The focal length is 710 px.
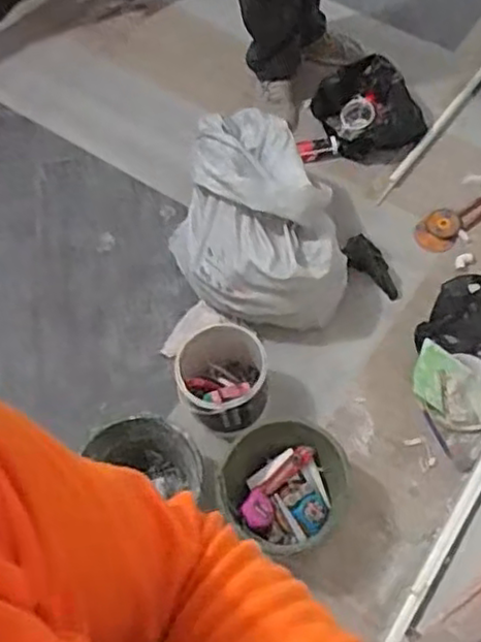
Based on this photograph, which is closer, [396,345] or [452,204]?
[396,345]

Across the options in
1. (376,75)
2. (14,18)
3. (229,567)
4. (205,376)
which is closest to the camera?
(229,567)

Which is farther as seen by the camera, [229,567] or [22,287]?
[22,287]

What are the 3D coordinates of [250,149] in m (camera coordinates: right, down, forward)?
(0.022, -0.358, 1.459)

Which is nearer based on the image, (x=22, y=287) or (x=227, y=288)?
(x=227, y=288)

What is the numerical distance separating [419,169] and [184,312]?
2.317ft

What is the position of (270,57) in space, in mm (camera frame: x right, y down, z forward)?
(79, -674, 1778)

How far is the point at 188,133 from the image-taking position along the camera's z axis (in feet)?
6.238

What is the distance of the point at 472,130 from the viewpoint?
5.825ft

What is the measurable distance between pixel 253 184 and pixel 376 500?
2.239ft

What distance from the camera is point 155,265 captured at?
5.469 ft

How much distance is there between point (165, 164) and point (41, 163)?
388 millimetres

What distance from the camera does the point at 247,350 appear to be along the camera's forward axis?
1.428 meters

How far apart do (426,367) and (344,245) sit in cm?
38.5

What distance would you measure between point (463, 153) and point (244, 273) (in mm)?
731

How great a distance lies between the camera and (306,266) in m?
1.420

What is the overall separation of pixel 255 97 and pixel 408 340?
78.4cm

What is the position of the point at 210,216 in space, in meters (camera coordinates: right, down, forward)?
(-0.063, -0.224, 1.506)

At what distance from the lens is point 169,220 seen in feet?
5.527

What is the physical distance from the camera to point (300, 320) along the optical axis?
154.5cm

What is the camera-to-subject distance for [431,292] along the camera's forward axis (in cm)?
156.6

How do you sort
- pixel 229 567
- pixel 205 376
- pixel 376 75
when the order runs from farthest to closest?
pixel 376 75
pixel 205 376
pixel 229 567

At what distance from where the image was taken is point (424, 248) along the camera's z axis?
1633 millimetres
